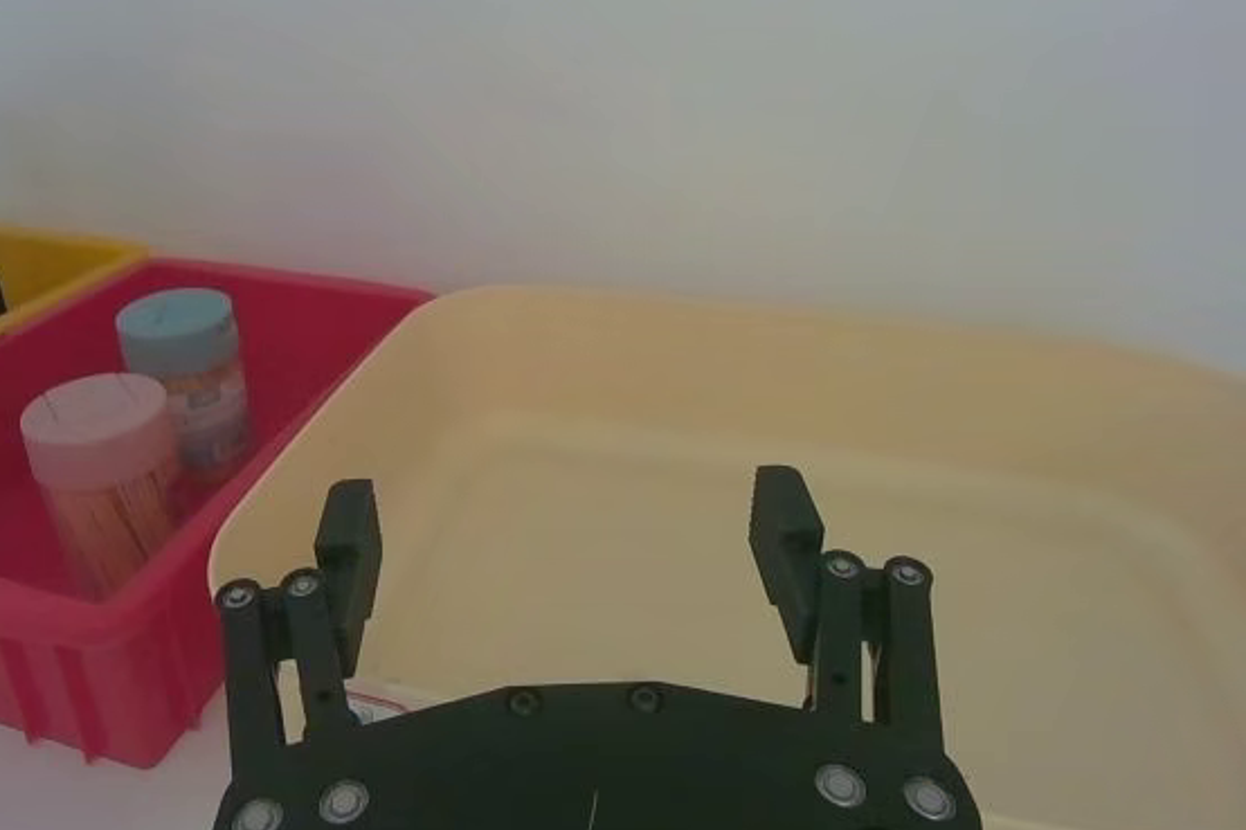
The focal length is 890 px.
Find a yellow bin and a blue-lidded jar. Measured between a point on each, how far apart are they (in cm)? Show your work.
Yellow bin: at (43, 268), depth ≈ 51.1 cm
Blue-lidded jar: at (178, 336), depth ≈ 36.9 cm
Gap across the image ≈ 14.1 cm
Depth gap = 51.1 - 36.9 = 14.2 cm
Distance = √(gap across the image² + depth gap²) = √(14.1² + 14.2²) = 20.0 cm
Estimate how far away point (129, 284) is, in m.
0.459
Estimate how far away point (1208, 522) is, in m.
0.357
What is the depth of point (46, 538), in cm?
37.1
